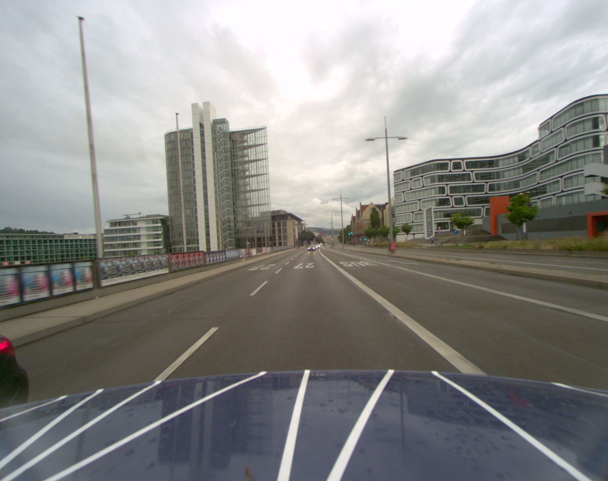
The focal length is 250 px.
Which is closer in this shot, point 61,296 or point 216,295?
point 61,296

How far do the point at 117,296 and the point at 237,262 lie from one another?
556 inches

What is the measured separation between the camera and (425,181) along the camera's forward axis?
75911 mm

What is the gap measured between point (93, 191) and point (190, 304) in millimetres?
5045

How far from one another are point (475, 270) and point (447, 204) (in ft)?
234

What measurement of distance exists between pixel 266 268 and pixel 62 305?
11.8m

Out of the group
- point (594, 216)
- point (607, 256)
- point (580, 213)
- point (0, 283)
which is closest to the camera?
point (0, 283)

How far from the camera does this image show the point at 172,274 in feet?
39.0

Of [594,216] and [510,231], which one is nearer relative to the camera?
[594,216]

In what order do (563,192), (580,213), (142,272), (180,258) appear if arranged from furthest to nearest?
(563,192) > (580,213) > (180,258) > (142,272)

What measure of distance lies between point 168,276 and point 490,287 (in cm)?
1268

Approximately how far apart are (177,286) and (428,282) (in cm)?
988

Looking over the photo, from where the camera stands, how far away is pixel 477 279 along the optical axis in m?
9.15

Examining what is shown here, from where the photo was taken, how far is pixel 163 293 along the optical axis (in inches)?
340

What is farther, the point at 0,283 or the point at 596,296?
the point at 596,296

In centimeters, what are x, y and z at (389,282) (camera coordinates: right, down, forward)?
(329, 162, 943)

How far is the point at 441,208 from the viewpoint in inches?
2878

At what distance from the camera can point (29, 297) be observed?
575 cm

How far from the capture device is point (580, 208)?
3676 centimetres

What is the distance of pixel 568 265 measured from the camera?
12554 mm

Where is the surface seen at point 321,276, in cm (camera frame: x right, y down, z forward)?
(84, 171, 1165)

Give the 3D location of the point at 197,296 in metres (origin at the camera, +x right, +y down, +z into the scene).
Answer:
(-3.68, 1.93, 8.57)

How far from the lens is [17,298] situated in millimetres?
5538
